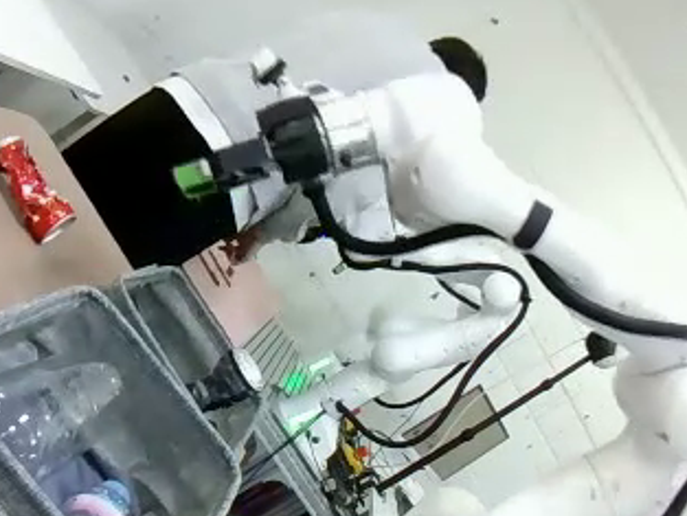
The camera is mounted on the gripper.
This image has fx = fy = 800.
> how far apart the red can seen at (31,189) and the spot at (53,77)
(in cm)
68.1 cm.
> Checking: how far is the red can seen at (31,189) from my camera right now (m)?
0.853 m.
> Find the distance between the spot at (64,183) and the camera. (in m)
1.053 m.
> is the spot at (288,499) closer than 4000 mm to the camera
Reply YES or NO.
YES.
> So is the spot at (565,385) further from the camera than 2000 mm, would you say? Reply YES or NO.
YES.
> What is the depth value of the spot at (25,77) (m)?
1.432 m.
